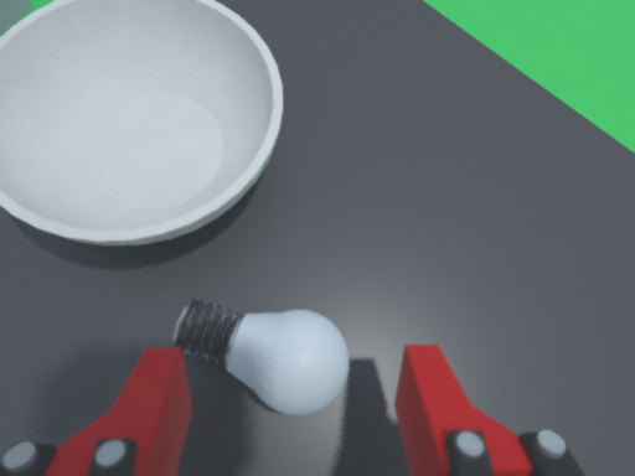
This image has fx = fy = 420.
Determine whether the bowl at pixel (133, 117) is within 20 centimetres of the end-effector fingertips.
yes
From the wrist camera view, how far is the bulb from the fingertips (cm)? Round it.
1 centimetre
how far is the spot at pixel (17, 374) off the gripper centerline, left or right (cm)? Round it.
left: 9 centimetres
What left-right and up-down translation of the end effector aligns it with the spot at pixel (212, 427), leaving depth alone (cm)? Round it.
left: 3 centimetres / down: 3 centimetres
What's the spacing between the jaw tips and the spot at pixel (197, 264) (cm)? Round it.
6 centimetres
